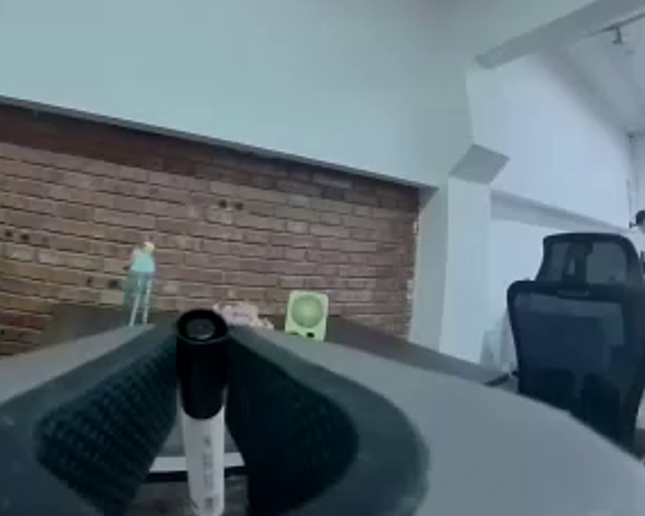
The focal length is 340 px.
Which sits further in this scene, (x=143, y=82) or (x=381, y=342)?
(x=381, y=342)

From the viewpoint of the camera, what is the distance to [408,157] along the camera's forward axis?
1701 millimetres

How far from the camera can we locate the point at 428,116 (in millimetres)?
1786

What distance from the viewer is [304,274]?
155.7cm

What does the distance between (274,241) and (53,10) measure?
1.271 metres

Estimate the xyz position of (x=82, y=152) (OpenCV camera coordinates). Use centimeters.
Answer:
(-84.1, -34.5, 96.7)

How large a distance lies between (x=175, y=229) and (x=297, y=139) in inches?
23.96

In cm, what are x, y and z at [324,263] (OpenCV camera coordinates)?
(1.1, 2.6, 161.5)

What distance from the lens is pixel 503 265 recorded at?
2427 mm

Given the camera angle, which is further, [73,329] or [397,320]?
[397,320]

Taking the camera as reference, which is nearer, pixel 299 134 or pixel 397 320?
pixel 299 134

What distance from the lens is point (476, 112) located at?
167.6 centimetres

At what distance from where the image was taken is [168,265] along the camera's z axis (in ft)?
3.962

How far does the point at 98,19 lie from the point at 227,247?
1.018 m

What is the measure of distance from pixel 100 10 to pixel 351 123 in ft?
3.788

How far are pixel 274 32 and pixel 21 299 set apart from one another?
1.464 meters

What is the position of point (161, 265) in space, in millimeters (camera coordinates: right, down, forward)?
(-586, 50, 1193)

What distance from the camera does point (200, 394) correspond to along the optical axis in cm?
11.3

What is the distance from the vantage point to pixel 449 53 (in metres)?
1.730

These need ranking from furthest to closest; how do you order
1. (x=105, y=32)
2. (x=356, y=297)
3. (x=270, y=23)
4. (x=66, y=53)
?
(x=356, y=297) → (x=270, y=23) → (x=105, y=32) → (x=66, y=53)

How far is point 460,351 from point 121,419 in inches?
82.32

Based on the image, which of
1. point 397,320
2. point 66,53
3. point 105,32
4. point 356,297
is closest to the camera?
point 66,53

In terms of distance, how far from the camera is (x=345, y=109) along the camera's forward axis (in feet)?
4.783
